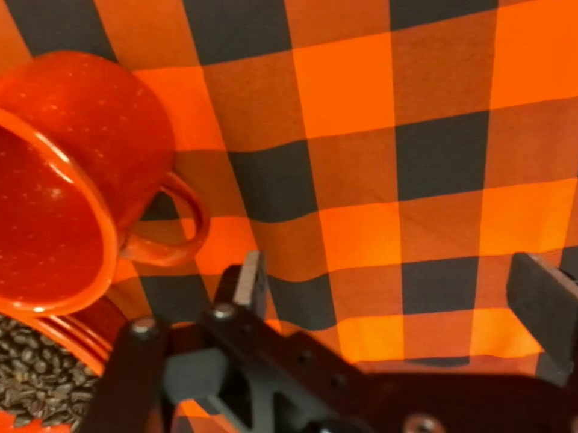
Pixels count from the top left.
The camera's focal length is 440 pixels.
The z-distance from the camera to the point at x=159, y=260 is 0.181 m.
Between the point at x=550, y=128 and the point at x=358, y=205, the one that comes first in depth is the point at x=550, y=128.
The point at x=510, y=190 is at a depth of 0.209 m.
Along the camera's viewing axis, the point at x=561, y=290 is 0.126 m out.
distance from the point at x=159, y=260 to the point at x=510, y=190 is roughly 0.164 m
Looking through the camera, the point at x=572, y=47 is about 0.171 m away.
